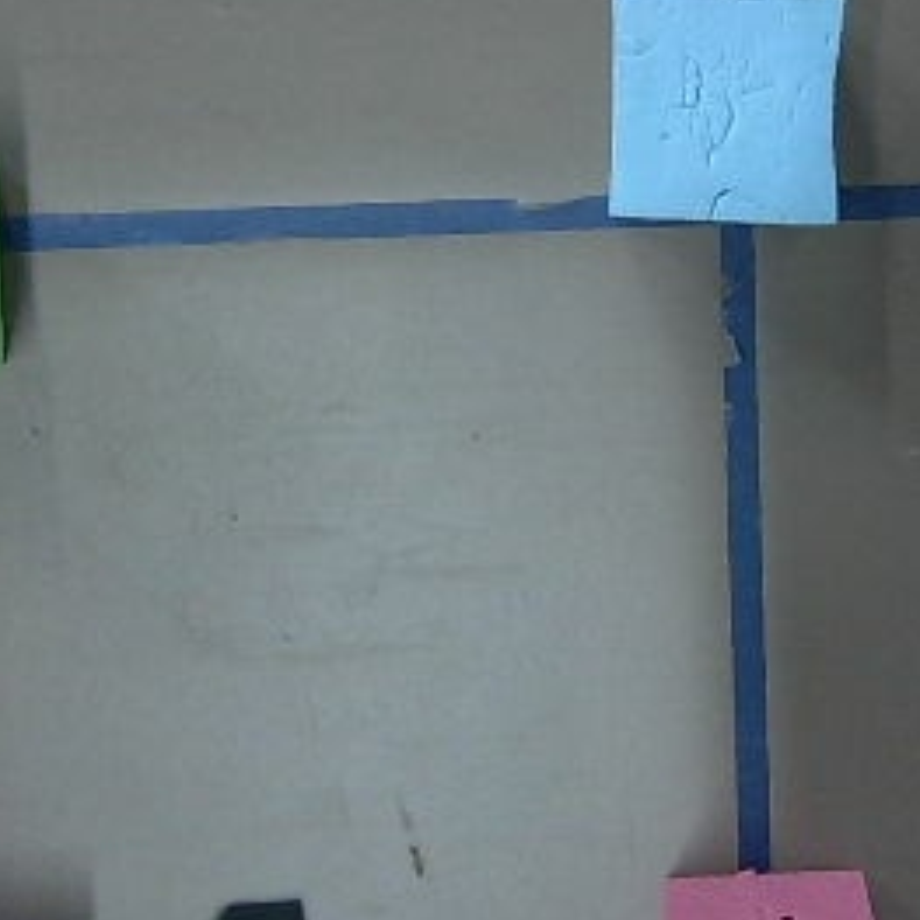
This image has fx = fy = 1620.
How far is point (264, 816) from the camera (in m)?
0.490
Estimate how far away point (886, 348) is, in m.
0.474
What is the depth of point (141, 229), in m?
0.472
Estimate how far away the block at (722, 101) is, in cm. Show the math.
Actual span ≈ 5.5 cm
Edges: (613, 98), (833, 106)
Span in pixels = √((833 − 613)² + (106 − 98)²) = 220 px
Depth = focal length × actual span / span in pixels = 1620 × 5.5 / 220 = 40.5 cm
